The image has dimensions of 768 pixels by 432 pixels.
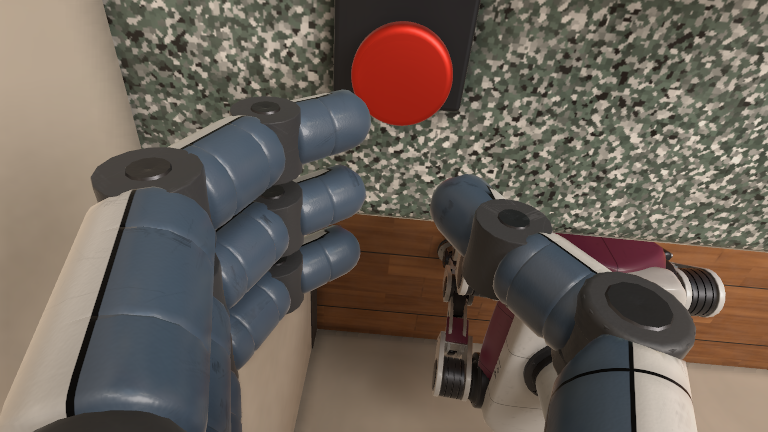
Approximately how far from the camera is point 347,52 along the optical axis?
0.949ft

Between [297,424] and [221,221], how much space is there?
1.445 m

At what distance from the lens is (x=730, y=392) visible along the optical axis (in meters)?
1.586

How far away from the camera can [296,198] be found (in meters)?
0.114

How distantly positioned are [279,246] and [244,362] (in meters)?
0.031

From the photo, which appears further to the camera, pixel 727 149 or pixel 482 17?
pixel 727 149

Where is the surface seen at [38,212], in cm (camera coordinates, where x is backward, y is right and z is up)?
(-25.4, -19.9, 0.2)

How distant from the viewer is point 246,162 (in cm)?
8.9

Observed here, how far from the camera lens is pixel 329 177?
4.90 inches

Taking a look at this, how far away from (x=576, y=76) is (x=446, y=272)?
35.55 inches

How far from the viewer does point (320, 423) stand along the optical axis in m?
1.368

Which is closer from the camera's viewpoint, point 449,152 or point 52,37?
point 52,37

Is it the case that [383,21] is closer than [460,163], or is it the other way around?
[383,21]

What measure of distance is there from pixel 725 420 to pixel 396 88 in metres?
1.871

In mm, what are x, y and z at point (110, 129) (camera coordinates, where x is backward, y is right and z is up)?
(-313, -194, 61)

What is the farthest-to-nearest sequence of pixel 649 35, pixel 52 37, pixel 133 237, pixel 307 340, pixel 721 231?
pixel 307 340 → pixel 721 231 → pixel 649 35 → pixel 52 37 → pixel 133 237

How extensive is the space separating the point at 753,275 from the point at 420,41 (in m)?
1.700

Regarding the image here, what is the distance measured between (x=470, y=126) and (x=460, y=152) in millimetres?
23

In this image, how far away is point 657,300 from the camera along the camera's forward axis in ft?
0.293

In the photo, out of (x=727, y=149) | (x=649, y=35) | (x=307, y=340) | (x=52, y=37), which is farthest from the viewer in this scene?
(x=307, y=340)

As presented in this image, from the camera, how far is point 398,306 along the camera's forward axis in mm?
1572

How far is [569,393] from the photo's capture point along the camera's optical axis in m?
0.077

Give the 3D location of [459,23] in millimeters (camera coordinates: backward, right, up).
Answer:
(-276, 47, 120)
